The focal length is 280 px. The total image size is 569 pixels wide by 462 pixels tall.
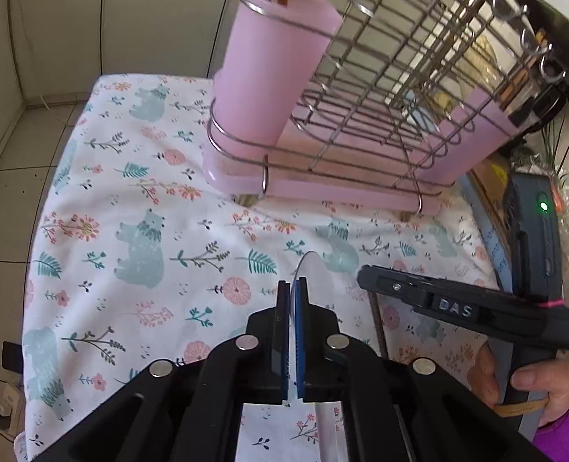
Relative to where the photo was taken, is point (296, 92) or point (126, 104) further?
point (126, 104)

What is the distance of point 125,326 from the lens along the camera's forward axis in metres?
0.156

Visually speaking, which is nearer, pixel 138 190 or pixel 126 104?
pixel 138 190

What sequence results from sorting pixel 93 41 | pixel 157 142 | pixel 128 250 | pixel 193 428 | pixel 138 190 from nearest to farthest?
pixel 193 428
pixel 128 250
pixel 138 190
pixel 157 142
pixel 93 41

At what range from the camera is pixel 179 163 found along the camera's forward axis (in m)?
0.229

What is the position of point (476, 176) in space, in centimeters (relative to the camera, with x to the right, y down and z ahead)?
(33.6, -9.1, 39.4)

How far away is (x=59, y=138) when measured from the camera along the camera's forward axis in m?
0.685

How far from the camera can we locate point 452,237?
0.326 meters

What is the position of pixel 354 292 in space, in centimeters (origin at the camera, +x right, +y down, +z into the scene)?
(6.1, 5.4, 23.3)

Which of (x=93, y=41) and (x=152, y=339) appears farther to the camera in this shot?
(x=93, y=41)

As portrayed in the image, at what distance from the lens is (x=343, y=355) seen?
0.074 m

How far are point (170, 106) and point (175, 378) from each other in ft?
0.896

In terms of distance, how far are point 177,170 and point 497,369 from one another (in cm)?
29.7

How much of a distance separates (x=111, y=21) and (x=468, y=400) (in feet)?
3.338

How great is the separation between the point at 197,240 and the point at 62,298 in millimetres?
117

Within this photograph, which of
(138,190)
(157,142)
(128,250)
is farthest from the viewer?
(157,142)

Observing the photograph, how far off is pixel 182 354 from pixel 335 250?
15.4 centimetres

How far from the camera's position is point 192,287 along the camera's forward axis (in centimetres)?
19.0

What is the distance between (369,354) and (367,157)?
9.13 inches

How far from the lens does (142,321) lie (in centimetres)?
16.3

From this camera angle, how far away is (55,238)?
0.159 m

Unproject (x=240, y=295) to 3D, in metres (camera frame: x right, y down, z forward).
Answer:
(-0.032, 0.047, 0.199)

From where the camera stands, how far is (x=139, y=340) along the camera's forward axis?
15.6 centimetres
